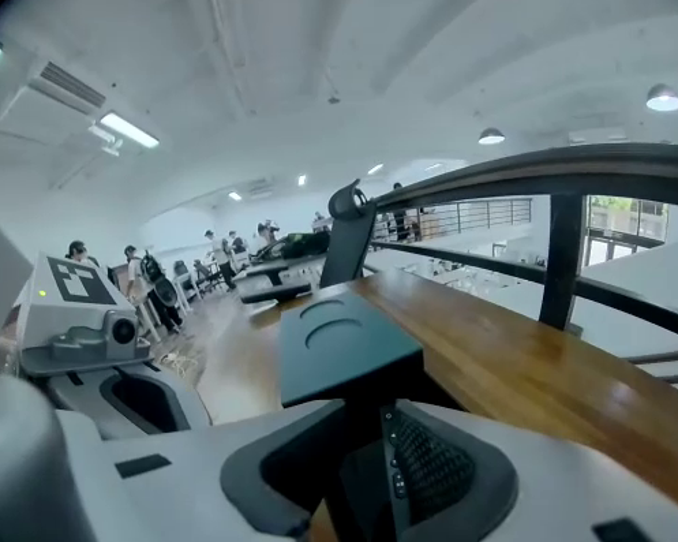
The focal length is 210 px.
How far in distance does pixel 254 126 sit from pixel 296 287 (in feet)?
14.24

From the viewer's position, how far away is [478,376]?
0.19 meters

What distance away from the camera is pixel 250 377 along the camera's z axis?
31.7 cm

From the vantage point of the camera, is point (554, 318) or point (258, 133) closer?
point (554, 318)

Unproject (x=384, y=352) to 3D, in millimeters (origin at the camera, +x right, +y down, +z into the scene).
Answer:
(45, 83, 196)

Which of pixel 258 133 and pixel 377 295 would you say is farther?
pixel 258 133

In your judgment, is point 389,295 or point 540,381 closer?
point 540,381

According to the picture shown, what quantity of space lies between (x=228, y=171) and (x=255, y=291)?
166.06 inches

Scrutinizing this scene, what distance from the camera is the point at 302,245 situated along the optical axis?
64.53 inches

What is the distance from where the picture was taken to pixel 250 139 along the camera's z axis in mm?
3692

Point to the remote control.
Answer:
(362, 507)

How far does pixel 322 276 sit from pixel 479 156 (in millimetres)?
5375

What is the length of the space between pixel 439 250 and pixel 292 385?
60.8 centimetres

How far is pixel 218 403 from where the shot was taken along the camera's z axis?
10.44 inches

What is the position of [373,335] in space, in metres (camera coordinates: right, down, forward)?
(0.040, 0.076, 0.234)

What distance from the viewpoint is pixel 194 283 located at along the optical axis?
18.486 ft

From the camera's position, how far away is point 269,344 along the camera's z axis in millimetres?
414

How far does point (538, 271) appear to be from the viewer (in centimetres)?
30.6
